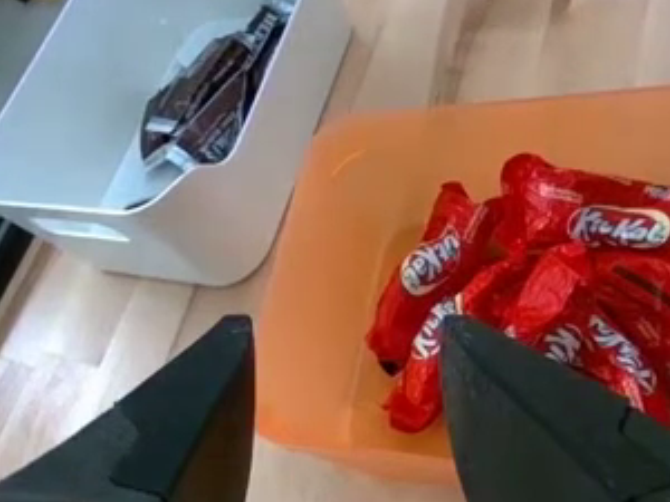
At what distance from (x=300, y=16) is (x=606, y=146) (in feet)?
0.521

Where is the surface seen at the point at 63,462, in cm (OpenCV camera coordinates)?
(-2.4, 1.9, 6.3)

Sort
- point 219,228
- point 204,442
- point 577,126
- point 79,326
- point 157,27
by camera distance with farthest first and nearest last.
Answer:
point 157,27, point 79,326, point 219,228, point 577,126, point 204,442

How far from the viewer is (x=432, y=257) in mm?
280

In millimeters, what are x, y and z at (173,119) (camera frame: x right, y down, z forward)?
(-87, -70, 379)

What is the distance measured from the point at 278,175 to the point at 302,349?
107 millimetres

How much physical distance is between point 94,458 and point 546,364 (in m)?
0.053

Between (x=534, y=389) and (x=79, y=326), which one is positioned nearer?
(x=534, y=389)

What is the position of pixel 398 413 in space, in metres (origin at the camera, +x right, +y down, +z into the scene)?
(0.021, 0.056, 0.254)

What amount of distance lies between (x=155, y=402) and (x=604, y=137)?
0.216 metres

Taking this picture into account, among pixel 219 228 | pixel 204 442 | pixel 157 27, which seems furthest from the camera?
pixel 157 27

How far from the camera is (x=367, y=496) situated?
0.272 meters

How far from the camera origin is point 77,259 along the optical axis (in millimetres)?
398

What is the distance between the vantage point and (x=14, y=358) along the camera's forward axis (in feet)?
1.244

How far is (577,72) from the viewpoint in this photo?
32.7 cm

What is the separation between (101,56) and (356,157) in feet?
0.655

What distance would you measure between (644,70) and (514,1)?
0.081 m

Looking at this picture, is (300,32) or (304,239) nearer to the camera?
(304,239)

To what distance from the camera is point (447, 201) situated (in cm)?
28.7

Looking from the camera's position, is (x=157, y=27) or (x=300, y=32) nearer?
(x=300, y=32)

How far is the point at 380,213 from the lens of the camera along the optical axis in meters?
0.304

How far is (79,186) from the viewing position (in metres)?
0.393

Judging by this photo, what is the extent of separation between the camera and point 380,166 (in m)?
0.288
